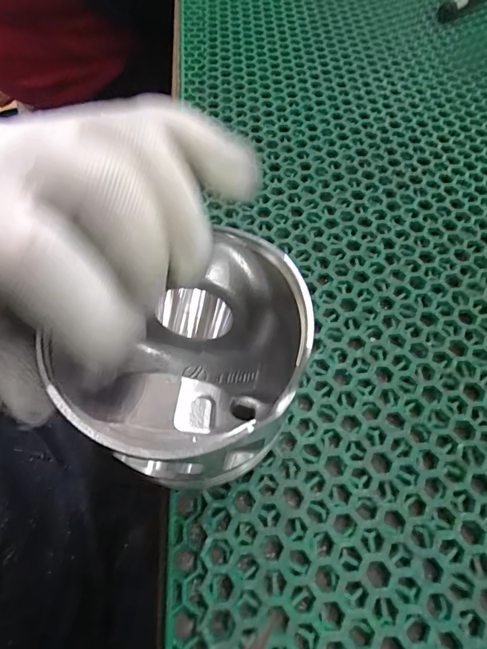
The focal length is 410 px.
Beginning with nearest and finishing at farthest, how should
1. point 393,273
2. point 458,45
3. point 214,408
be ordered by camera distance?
1. point 214,408
2. point 393,273
3. point 458,45

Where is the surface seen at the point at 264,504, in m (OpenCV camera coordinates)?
(0.009, 0.077, 0.181)

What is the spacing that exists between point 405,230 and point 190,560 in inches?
8.31

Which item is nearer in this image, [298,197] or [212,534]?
[212,534]

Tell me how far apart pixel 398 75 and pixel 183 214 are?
0.992ft

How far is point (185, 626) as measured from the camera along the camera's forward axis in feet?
0.543

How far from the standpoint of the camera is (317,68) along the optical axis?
0.333 m

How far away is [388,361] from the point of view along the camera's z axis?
211 millimetres

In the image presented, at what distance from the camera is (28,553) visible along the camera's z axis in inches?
10.00

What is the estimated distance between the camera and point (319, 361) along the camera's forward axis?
8.37 inches

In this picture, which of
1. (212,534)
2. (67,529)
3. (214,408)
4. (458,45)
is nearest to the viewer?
(214,408)

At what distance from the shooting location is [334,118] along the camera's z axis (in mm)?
303

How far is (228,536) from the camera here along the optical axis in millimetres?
175

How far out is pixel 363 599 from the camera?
0.542 ft

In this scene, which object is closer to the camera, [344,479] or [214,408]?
[214,408]

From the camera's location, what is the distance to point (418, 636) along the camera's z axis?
6.27 inches

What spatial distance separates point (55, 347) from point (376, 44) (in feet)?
1.247

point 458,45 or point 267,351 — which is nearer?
point 267,351

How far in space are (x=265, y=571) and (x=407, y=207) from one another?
21.7 centimetres

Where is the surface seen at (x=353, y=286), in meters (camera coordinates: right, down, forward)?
(0.063, -0.022, 0.232)

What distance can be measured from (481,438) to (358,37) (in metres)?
0.349

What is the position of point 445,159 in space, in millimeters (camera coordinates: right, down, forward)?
(141, -116, 278)

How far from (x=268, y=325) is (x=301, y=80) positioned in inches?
10.03
